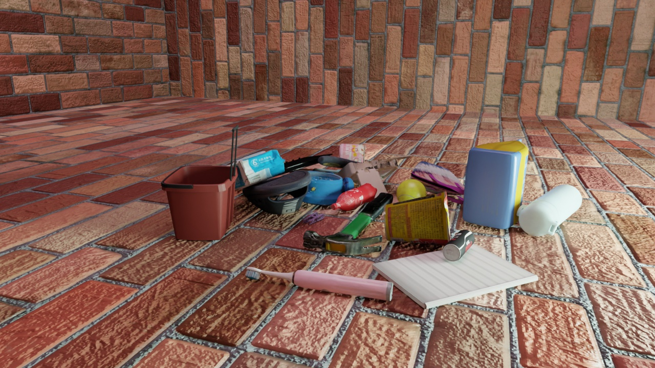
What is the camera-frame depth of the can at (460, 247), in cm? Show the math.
Opposite edges: (471, 232), (445, 258)
Physical size across the view ≈ 6.2 cm
Size in the image = √((471 − 445)² + (258 − 232)²) = 37 px
Focal length ≈ 470 px
Depth = focal length × physical size / size in the image = 470 × 6.2 / 37 = 78.8 cm
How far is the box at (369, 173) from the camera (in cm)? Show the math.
Opposite edges: (345, 165), (409, 157)
Physical size across the view ≈ 16.0 cm
Size in the image = √((409 − 345)² + (165 − 157)²) = 64 px
Depth = focal length × physical size / size in the image = 470 × 16.0 / 64 = 117.5 cm
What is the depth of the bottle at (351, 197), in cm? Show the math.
Opposite edges: (331, 207), (376, 189)
Physical size across the view ≈ 10.8 cm
Size in the image = √((376 − 331)² + (207 − 189)²) = 48 px
Depth = focal length × physical size / size in the image = 470 × 10.8 / 48 = 105.8 cm
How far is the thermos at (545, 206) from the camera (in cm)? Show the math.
Opposite edges: (521, 227), (581, 194)
Physical size across the view ≈ 13.8 cm
Size in the image = √((581 − 521)² + (227 − 194)²) = 68 px
Depth = focal length × physical size / size in the image = 470 × 13.8 / 68 = 95.4 cm
